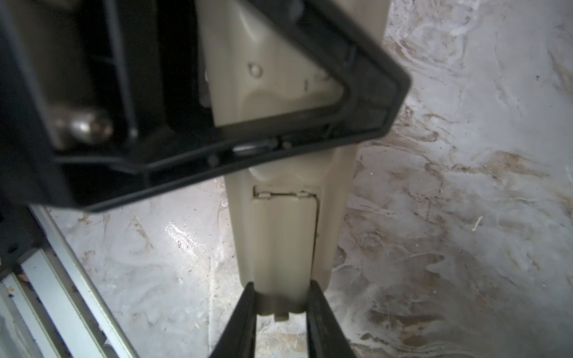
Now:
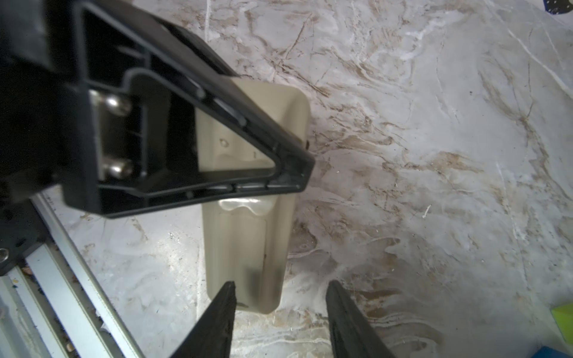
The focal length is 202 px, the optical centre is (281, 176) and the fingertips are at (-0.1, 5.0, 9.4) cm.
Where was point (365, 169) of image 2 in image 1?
[404, 171]
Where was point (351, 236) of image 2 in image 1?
[386, 251]
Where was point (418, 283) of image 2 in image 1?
[464, 308]
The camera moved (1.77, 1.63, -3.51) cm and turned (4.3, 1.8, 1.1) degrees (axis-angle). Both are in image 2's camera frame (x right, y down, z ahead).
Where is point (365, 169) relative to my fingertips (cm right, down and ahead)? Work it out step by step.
In image 1: (404, 171)
Lens distortion: small
With the camera's turn undone = (404, 171) rotated by (-4.3, -1.8, -1.1) degrees = (396, 184)
Shift in x = 396 − 365 = 31 px
Pixels from centre = 396 − 281 = 115 px
Depth = (focal length × move right − pixels from centre × move ahead) / shift = (202 × 1.77 − 115 × (-3.51)) / 31 = (357.54 − (-403.65)) / 31 = 761.19 / 31 = 24.6 cm
Right of the camera = (x − centre x) × depth / focal length = (365 − 281) × 24.6 / 202 = 10.2 cm
Down from the camera = (y − centre y) × depth / focal length = (169 − 176) × 24.6 / 202 = -0.9 cm
Offset = (right, down, depth) − fingertips = (10.2, -0.9, 24.6) − (-0.1, 5.0, 9.4) = (10.3, -5.9, 15.2) cm
Would the fingertips close on that exact spot? no
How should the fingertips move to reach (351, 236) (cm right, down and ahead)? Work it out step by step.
In image 1: (386, 251)
Lens distortion: small
With the camera's turn undone = (386, 251) rotated by (-4.3, -1.8, -1.1) degrees = (383, 265)
Shift in x = 383 − 351 = 32 px
Pixels from centre = 383 − 281 = 102 px
Depth = (focal length × move right − pixels from centre × move ahead) / shift = (202 × 1.77 − 102 × (-3.51)) / 32 = (357.54 − (-358.02)) / 32 = 715.56 / 32 = 22.4 cm
Right of the camera ≈ 7.7 cm
Down from the camera ≈ 6.2 cm
Offset = (right, down, depth) − fingertips = (7.7, 6.2, 22.4) − (-0.1, 5.0, 9.4) = (7.8, 1.2, 13.0) cm
Would the fingertips close on that exact spot? no
